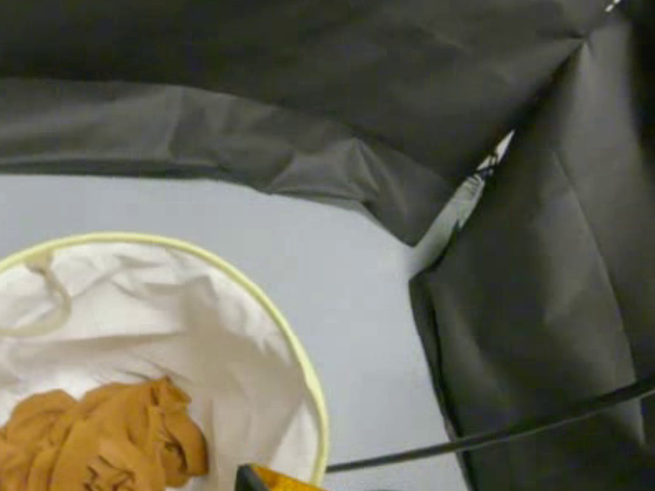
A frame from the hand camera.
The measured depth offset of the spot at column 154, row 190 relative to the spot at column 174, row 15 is 0.33m.
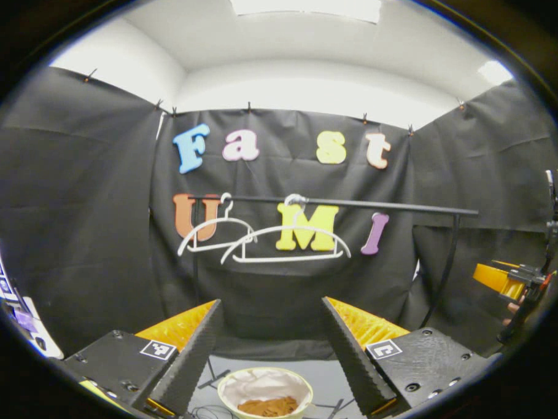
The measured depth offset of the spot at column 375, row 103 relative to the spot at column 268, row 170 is 0.26m.
